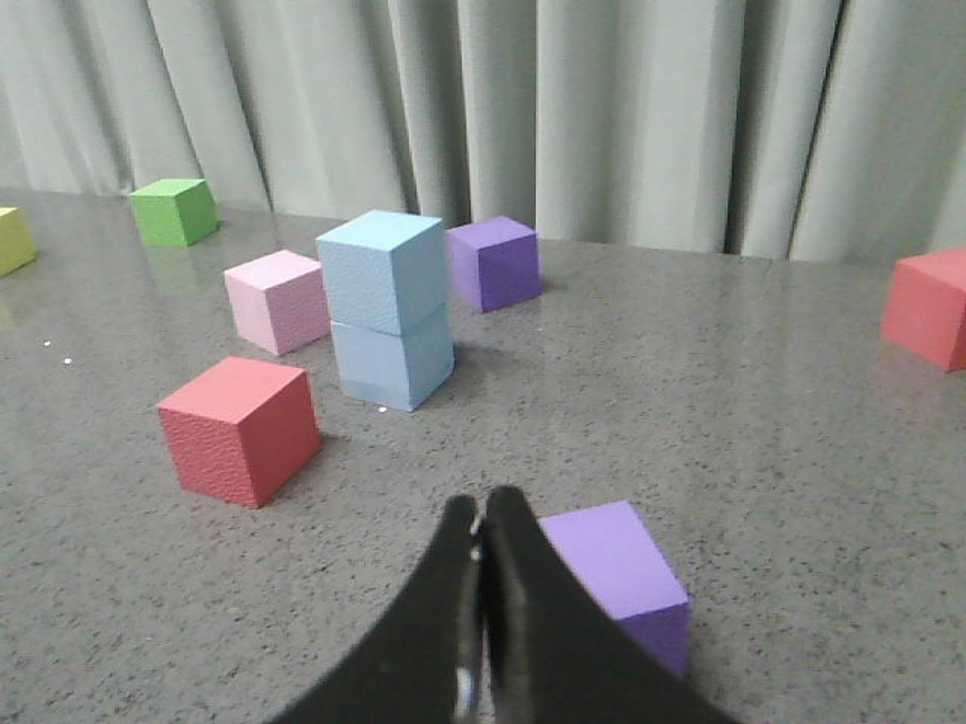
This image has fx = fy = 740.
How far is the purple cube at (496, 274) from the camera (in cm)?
67.2
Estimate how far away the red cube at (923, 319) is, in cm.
52.0
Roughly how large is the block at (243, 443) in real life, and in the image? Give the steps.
True span ~ 9.6 cm
Endpoints: (226, 359), (256, 506)
Span in the image = sqrt((256 - 226)**2 + (506 - 359)**2) = 150 px
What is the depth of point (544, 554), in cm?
9.1
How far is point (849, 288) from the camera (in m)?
0.633
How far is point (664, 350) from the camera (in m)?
0.564
